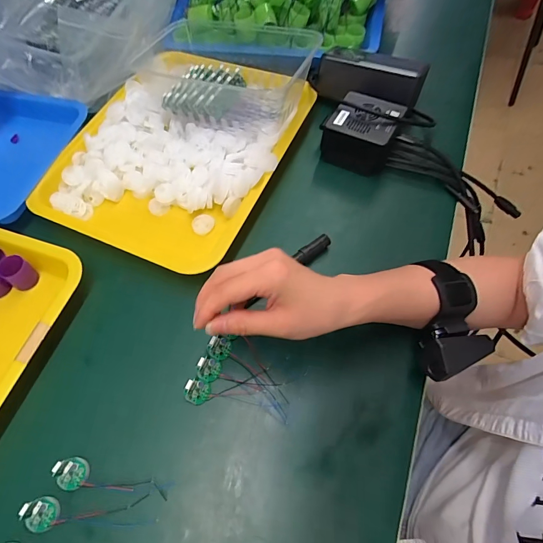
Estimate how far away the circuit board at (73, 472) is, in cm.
30.9
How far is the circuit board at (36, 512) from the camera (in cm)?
29.4
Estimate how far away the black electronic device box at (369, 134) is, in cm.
43.7
